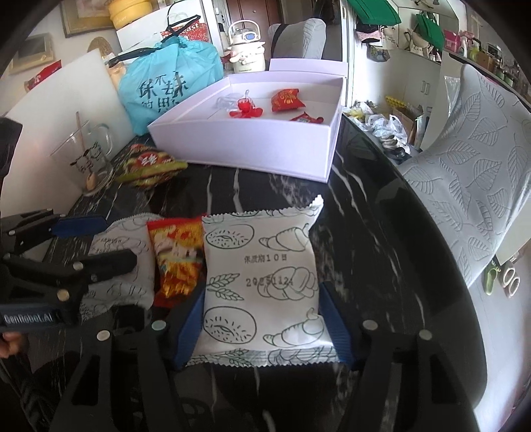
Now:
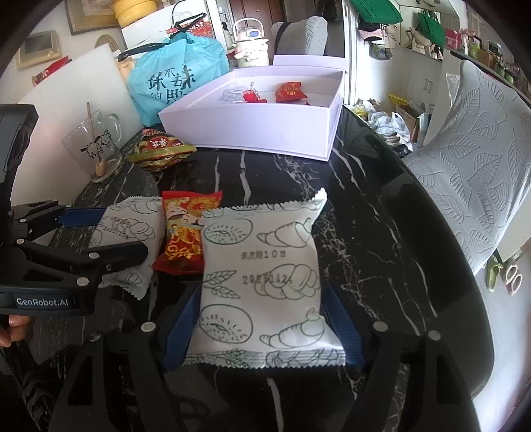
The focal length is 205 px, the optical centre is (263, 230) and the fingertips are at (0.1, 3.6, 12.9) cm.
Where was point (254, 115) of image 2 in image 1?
[247, 132]
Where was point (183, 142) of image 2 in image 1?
[174, 158]
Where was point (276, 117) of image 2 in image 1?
[272, 134]
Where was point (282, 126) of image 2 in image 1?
[278, 144]
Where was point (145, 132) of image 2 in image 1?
[134, 147]
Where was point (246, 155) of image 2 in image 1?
[240, 173]
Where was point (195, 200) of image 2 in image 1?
[183, 228]
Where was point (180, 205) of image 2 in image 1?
[168, 236]
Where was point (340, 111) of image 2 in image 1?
[339, 123]
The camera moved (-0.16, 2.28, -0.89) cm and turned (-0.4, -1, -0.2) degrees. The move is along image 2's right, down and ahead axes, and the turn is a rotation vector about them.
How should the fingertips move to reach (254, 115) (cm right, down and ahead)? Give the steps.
Same point in image 1: (247, 132)
Lens distortion: too large to triangulate
Depth ≈ 18.2 cm
Right of the camera ≈ -0.9 cm
Down from the camera ≈ -11.5 cm
Offset = (right, down, depth) - fingertips = (-0.9, -11.5, 18.2) - (0.1, 3.6, 12.9) = (-1.0, -15.1, 5.3) cm
Between the fingers? no
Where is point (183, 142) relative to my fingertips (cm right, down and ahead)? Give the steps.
Same point in image 1: (174, 158)
Lens distortion: too large to triangulate
Depth ≈ 22.9 cm
Right of the camera ≈ -10.1 cm
Down from the camera ≈ -11.1 cm
Offset = (right, down, depth) - fingertips = (-10.1, -11.1, 22.9) - (0.1, 3.6, 12.9) = (-10.2, -14.7, 10.0) cm
Between the fingers? no
